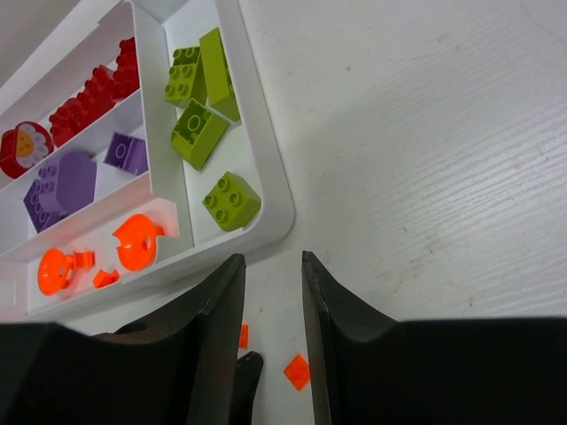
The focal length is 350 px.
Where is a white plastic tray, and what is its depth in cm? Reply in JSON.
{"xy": [170, 192], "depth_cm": 27.9}
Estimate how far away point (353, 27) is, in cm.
24.8
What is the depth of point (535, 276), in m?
0.174
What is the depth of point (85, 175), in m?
0.354
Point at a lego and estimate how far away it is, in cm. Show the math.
Pixel: (233, 203)
Edge pixels: (214, 220), (248, 186)
Size in pixels = sqrt((248 - 214)^2 + (220 - 186)^2) = 48 px
Physical size: about 3.4 cm
Distance = focal length * physical size / size in pixels = 350 * 3.4 / 48 = 24.8 cm
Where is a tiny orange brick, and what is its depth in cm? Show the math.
Pixel: (298, 374)
Edge pixels: (290, 363), (306, 382)
Size in pixels = sqrt((306 - 290)^2 + (382 - 363)^2) = 25 px
Physical size: about 1.5 cm
Distance = focal length * physical size / size in pixels = 350 * 1.5 / 25 = 21.0 cm
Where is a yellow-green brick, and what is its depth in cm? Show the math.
Pixel: (217, 74)
Edge pixels: (207, 33), (226, 115)
Size in pixels = sqrt((226 - 207)^2 + (115 - 33)^2) = 84 px
Physical size: about 6.6 cm
Distance = focal length * physical size / size in pixels = 350 * 6.6 / 84 = 27.5 cm
